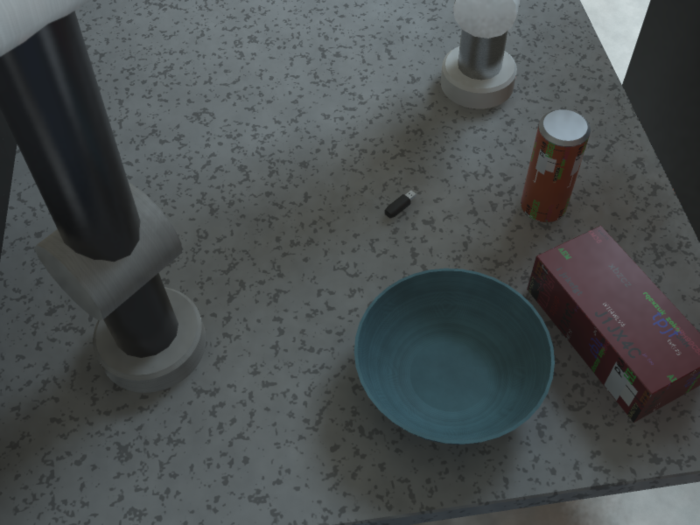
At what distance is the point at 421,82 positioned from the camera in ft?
3.485

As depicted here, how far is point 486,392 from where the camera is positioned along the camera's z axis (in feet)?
2.603

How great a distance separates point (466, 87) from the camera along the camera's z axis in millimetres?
1006

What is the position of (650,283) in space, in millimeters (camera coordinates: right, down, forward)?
(300, 21, 793)

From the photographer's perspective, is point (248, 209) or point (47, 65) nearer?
point (47, 65)

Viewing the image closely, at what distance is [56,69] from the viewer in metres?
0.484

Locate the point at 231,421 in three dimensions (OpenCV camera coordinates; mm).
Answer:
(-117, 157, 787)

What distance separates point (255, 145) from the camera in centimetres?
100.3

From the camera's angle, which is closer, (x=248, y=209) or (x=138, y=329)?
(x=138, y=329)

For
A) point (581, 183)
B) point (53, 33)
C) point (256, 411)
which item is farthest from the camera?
point (581, 183)

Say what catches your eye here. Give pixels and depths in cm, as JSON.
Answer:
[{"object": "box", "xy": [618, 322], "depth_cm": 76.8}, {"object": "plug", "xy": [399, 205], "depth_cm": 92.5}]

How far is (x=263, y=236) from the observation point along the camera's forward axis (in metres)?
0.919

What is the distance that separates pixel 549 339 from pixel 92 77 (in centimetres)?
47.7

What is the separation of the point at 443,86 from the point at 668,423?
506 millimetres

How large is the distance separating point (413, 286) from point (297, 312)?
0.429 feet

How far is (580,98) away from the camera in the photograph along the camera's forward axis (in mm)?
1037

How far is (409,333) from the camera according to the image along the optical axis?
82.7 centimetres

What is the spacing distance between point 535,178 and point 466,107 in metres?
0.197
